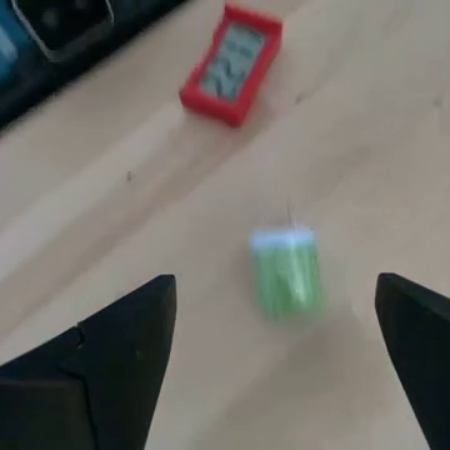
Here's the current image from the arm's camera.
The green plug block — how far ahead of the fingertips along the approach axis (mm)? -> ~65 mm
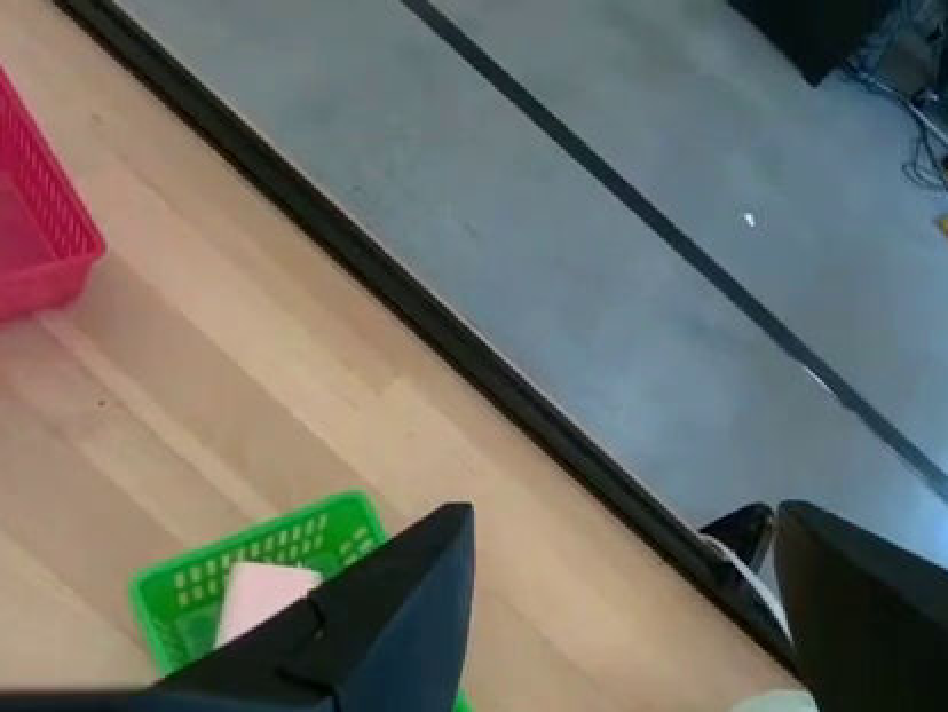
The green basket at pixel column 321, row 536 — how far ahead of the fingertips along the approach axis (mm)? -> ~238 mm
